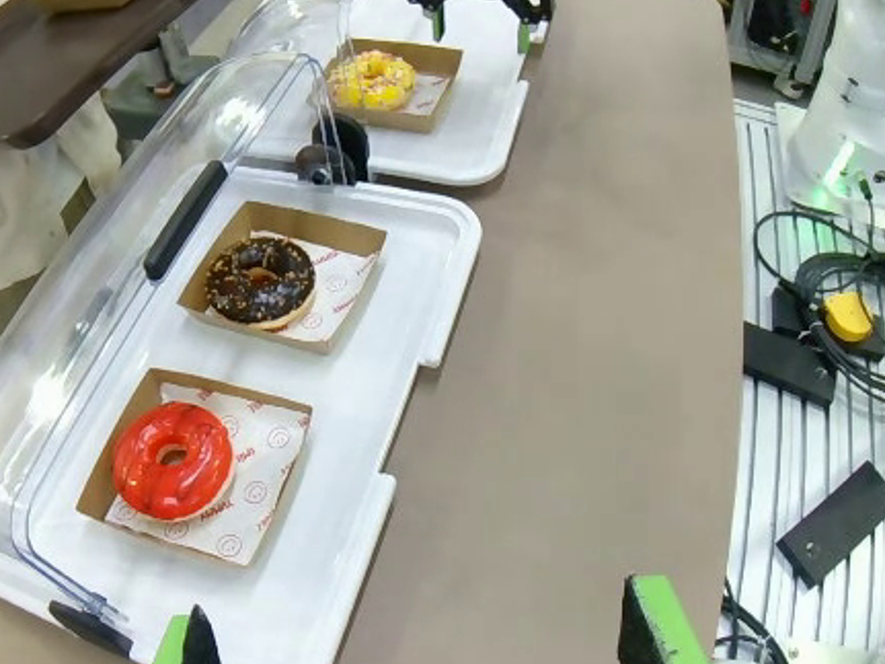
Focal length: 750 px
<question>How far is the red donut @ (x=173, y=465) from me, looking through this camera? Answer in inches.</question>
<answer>20.4 in</answer>
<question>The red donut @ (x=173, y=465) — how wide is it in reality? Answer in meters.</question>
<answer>0.089 m</answer>
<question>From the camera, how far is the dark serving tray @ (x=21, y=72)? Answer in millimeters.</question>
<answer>530 mm</answer>
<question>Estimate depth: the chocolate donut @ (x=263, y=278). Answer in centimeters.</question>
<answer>61.6 cm</answer>
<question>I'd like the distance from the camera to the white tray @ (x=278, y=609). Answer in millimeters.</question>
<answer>486 mm</answer>
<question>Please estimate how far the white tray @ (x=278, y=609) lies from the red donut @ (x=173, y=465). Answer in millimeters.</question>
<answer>126 mm</answer>
